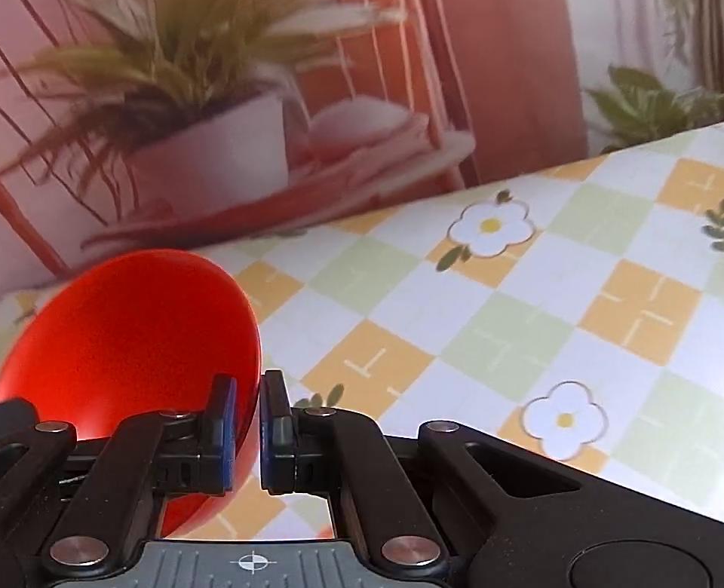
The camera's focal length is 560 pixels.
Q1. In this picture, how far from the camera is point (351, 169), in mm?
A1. About 498mm from the camera.

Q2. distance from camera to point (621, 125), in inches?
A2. Maybe 19.6in.

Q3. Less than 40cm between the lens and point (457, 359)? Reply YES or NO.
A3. YES

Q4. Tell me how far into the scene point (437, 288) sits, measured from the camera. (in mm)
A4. Somewhere near 350mm.

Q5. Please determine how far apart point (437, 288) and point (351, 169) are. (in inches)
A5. They're about 7.5in apart.

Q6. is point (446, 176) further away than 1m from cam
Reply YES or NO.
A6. NO

